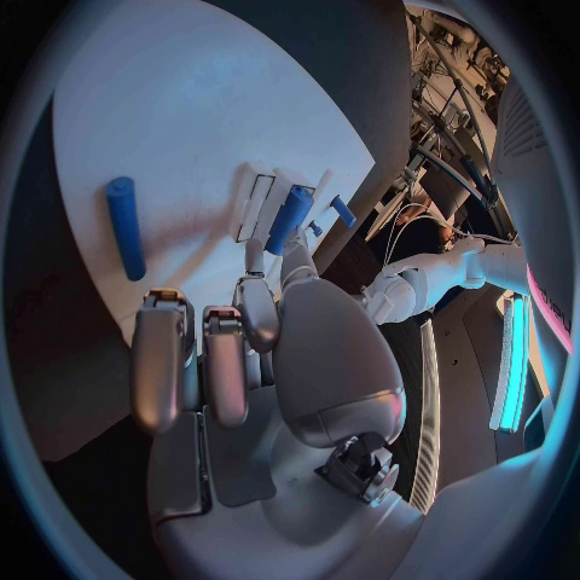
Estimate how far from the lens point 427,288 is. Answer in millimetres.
296 millimeters

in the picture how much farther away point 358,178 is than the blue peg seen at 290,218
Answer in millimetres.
112 millimeters

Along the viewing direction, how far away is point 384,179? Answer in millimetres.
396 millimeters

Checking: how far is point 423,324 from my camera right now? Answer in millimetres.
2449 millimeters

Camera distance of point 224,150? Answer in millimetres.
82 millimeters

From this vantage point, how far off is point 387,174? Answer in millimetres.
383 millimeters

